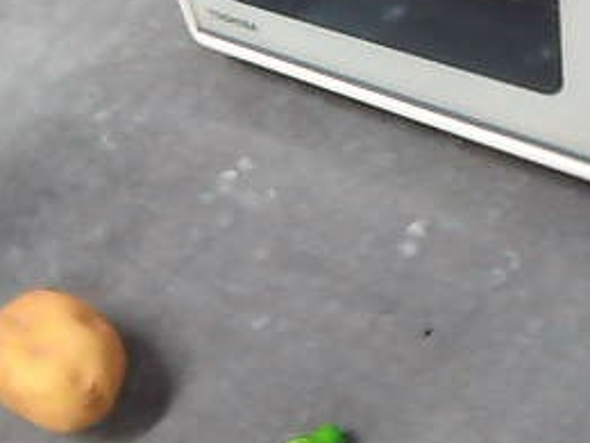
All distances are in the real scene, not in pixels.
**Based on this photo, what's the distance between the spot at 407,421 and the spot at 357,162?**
17.5 centimetres

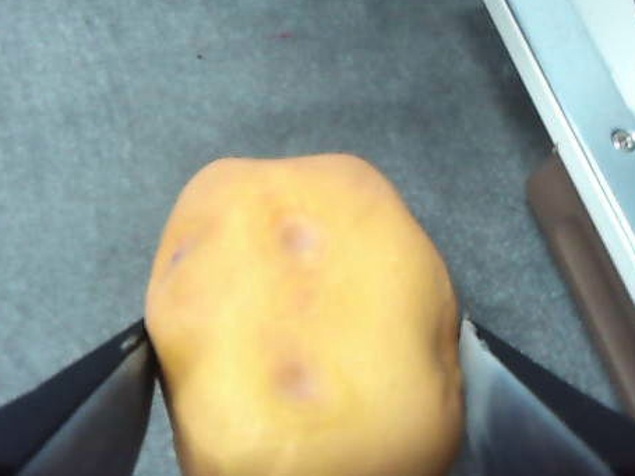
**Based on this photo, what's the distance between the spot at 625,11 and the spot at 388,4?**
7.6 centimetres

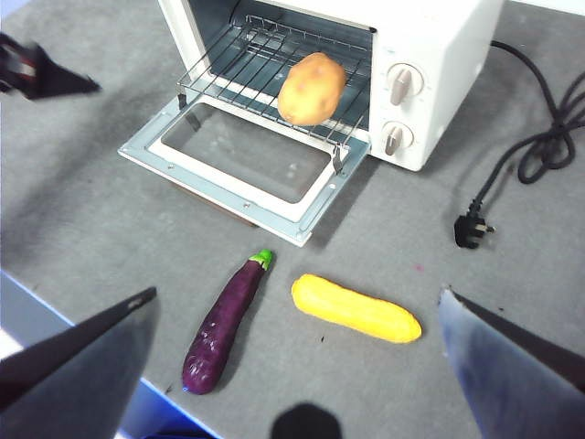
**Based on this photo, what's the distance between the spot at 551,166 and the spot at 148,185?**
51.5 centimetres

